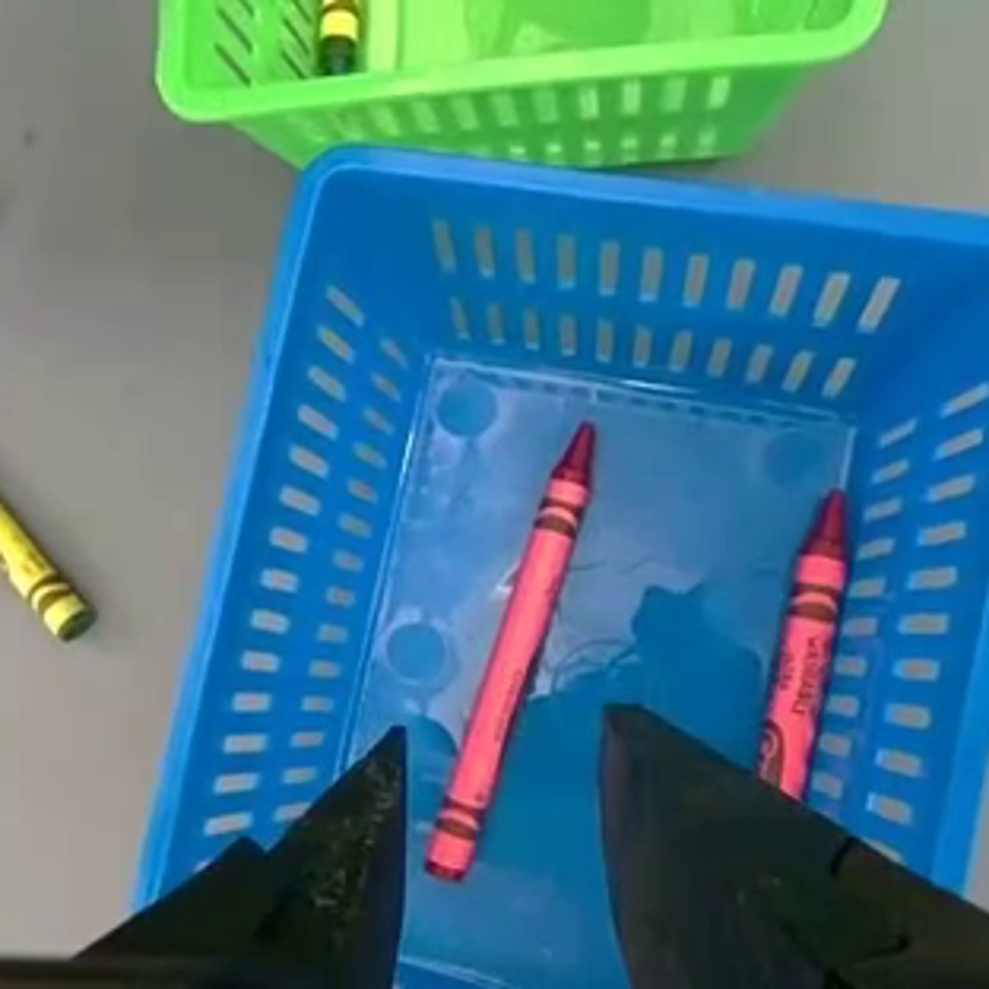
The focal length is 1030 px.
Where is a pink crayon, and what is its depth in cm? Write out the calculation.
Location: (553, 537)
Endpoints: (442, 877), (588, 425)
Apparent span = sqrt((588 - 442)**2 + (877 - 425)**2) = 475 px
Actual span ~ 9.1 cm
Distance = focal length * actual span / apparent span = 1030 * 9.1 / 475 = 19.7 cm
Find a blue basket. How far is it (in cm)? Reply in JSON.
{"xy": [800, 347], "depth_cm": 17.6}
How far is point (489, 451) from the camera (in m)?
0.207
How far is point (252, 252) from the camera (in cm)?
22.5
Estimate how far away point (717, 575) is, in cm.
19.6
